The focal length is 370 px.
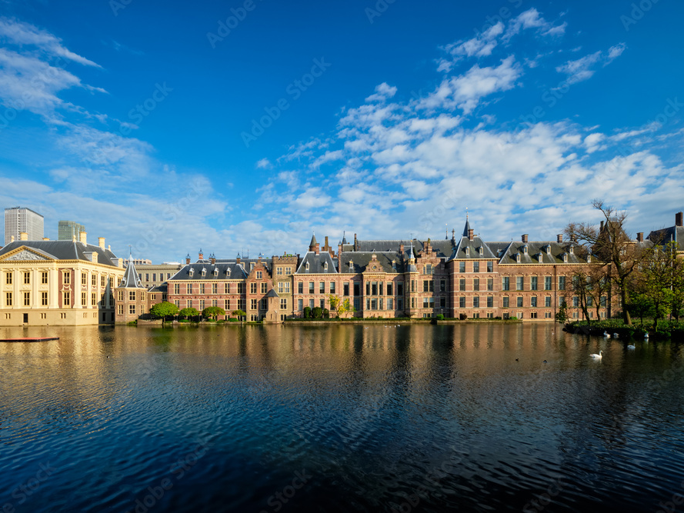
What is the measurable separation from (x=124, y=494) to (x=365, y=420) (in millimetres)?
9194

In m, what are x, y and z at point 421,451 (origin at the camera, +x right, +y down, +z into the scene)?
(2.82, 7.00, 13.15)

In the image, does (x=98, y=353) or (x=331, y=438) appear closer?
(x=331, y=438)

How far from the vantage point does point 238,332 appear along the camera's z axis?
52199 mm

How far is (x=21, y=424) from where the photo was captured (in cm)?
1527

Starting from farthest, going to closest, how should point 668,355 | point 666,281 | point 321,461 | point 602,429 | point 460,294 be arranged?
point 460,294
point 666,281
point 668,355
point 602,429
point 321,461

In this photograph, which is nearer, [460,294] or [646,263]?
[646,263]

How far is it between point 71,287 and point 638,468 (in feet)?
260

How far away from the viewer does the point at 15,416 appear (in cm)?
1611

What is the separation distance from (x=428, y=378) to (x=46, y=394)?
71.8 ft

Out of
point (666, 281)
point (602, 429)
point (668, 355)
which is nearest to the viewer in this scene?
point (602, 429)

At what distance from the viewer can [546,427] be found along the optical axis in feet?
50.1

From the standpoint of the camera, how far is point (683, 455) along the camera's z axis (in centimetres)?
1294

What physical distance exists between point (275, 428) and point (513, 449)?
9157mm

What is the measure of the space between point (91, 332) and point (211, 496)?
53.8 metres

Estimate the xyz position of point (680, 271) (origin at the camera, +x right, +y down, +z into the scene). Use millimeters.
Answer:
(36652, 1716, 40878)

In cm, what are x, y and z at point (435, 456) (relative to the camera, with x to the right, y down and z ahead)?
(325, 697, 1282)

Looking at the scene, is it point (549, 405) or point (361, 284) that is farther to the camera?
point (361, 284)

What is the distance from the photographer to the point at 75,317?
2535 inches

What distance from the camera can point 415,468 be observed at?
1210cm

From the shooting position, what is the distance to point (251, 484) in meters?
11.2

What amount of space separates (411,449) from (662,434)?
10.0 metres

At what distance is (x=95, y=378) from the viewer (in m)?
23.0
